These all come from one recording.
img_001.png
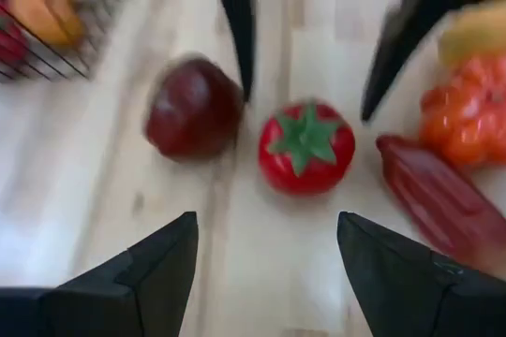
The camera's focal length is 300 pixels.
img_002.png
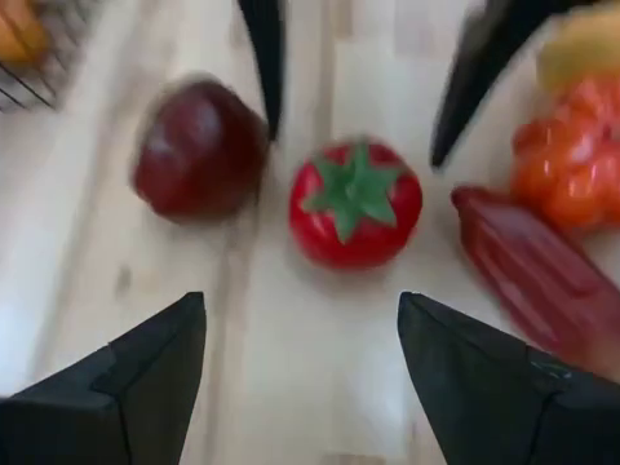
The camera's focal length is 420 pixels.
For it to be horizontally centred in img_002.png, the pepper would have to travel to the left.
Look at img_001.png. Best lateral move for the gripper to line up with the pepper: right.
